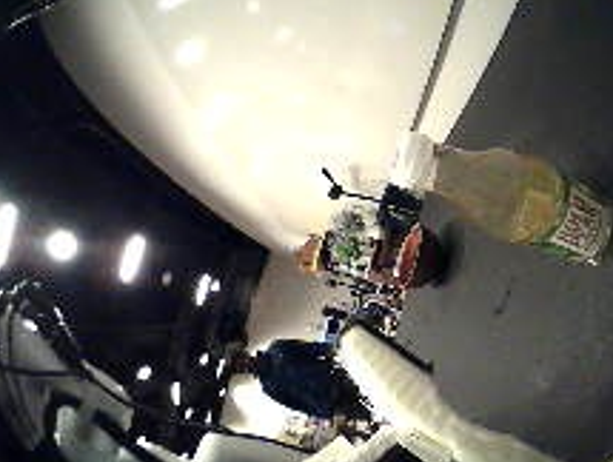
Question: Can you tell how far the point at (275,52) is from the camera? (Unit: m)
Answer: 0.674 m

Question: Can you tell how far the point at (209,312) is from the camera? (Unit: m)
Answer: 4.944 m

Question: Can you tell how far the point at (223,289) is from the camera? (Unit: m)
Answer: 5.282 m

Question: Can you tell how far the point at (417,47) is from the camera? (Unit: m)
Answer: 0.467 m

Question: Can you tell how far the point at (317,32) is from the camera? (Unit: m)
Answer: 0.547 m

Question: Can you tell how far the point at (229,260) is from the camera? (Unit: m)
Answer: 5.302 m

